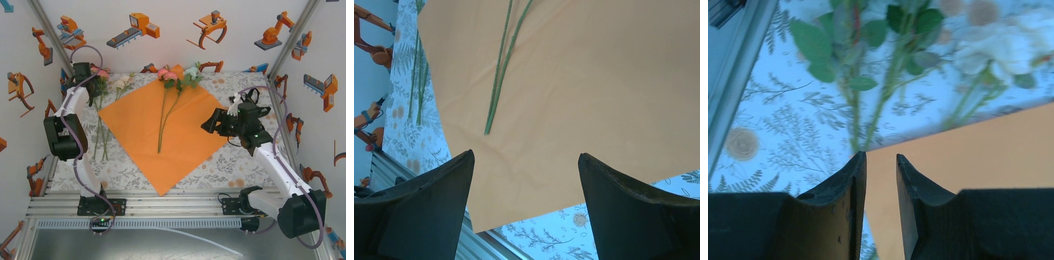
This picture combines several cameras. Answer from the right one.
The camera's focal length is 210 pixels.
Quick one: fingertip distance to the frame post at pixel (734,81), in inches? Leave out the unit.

8.6

